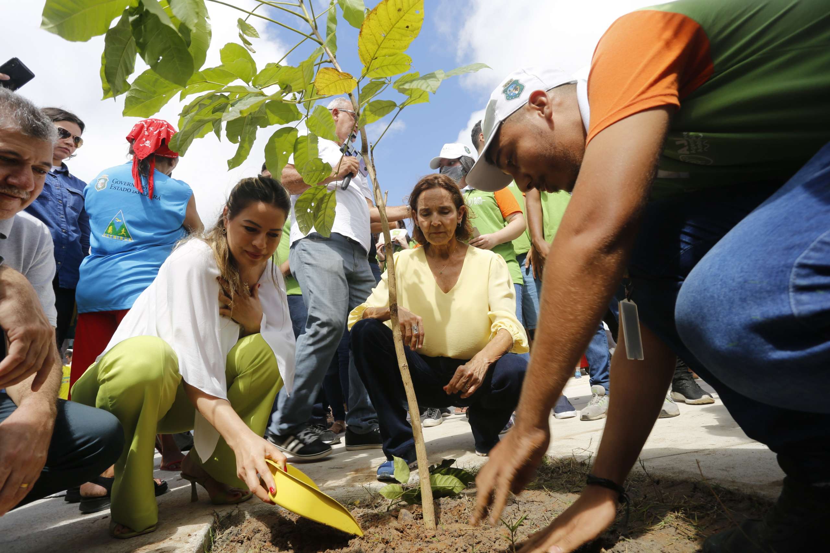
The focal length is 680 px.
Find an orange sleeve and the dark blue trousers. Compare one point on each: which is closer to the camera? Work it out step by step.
Orange sleeve: pixel (646, 66), depth: about 105.6 cm
Dark blue trousers: pixel (431, 389), depth: about 214.6 cm
Depths: 105.6 < 214.6
Answer: orange sleeve
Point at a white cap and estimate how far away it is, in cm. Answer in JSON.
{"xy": [506, 108], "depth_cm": 139.4}
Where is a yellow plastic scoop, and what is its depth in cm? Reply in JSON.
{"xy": [310, 500], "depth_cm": 131.4}
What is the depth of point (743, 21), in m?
1.071
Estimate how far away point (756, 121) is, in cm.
110.2
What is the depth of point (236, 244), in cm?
196.2
